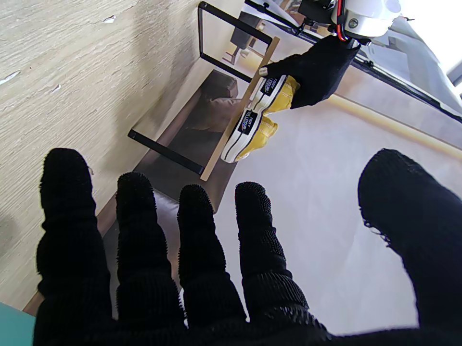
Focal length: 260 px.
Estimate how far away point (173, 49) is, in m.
0.49
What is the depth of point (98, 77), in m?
0.31
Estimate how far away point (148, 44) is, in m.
0.39
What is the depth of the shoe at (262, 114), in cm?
43.2
